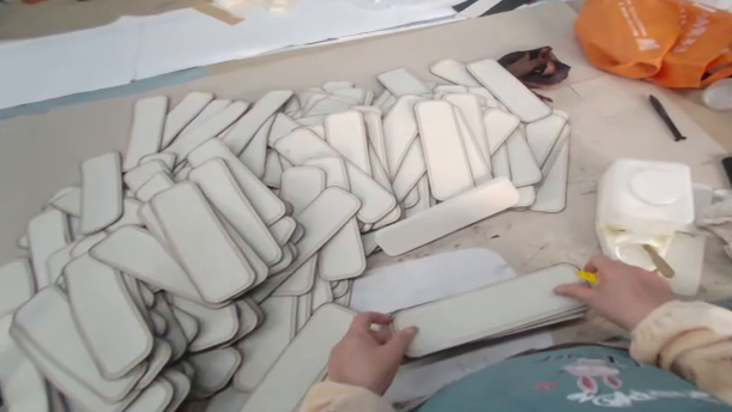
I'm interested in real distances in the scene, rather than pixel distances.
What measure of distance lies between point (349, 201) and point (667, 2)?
0.822 m

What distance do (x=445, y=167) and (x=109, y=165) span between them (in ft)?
2.150

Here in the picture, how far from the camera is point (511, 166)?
1.908ft

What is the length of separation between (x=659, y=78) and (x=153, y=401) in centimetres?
100.5

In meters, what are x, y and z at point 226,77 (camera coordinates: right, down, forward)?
(-0.307, -0.394, 0.920)

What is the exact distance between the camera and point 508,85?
0.679 metres

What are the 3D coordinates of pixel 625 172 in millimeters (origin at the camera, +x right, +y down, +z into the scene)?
(355, -56, 441)

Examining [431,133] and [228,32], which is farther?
[228,32]

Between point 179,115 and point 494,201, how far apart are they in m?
0.702

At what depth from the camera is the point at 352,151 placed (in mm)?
629

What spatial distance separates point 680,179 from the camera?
1.338ft

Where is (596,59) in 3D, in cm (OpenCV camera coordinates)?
(45.6, -39.1, 62.0)

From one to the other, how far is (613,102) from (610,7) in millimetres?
259

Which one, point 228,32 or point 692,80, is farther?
point 228,32

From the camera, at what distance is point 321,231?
613 mm

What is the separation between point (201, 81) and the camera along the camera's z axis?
93.8 cm

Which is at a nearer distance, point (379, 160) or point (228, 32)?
point (379, 160)

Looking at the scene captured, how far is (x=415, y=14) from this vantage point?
0.859m

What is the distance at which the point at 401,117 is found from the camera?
63.4 centimetres

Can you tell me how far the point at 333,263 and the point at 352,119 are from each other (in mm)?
312

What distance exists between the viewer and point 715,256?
1.523 feet
